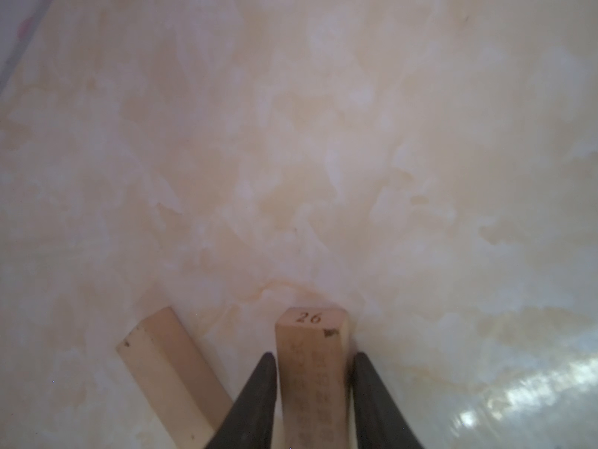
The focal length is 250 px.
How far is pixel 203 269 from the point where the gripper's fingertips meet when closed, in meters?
0.061

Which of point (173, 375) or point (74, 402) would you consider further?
point (74, 402)

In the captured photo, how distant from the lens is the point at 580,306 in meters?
0.069

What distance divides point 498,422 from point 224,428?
3.49 inches

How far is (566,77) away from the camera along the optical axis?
0.065 m

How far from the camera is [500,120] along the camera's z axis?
2.81 inches

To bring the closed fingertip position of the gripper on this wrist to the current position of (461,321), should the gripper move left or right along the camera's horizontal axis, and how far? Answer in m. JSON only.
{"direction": "right", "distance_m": 0.048}

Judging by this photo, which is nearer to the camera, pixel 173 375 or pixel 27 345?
pixel 173 375

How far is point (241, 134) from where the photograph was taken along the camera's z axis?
0.335 feet

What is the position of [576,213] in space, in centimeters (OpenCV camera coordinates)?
(8.0, -0.3, 6.7)

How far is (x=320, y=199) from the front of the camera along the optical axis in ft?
0.307

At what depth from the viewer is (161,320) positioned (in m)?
0.117

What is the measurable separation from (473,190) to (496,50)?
0.127 feet

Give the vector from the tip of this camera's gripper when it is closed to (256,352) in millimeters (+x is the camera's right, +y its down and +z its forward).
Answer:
(-25, 2, 16)

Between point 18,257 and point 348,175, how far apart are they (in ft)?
0.676

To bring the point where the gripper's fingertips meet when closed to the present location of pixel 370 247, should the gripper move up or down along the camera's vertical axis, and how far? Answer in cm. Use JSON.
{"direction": "up", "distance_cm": 4.2}

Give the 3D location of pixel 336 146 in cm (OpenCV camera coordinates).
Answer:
(1.4, -2.6, 8.9)

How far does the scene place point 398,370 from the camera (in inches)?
3.56

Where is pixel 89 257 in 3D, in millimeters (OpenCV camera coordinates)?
(-111, 16, 141)

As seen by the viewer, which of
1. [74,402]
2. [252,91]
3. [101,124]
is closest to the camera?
[252,91]

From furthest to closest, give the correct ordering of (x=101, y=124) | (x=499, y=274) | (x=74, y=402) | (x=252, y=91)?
(x=74, y=402)
(x=101, y=124)
(x=252, y=91)
(x=499, y=274)

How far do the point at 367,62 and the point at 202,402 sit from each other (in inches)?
5.50

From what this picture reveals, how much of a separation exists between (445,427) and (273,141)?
11.6cm

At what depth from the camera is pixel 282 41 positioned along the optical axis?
9.2 centimetres

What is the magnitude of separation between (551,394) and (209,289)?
0.129 meters

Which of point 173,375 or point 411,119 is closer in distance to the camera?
point 411,119

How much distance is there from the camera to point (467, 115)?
0.074m
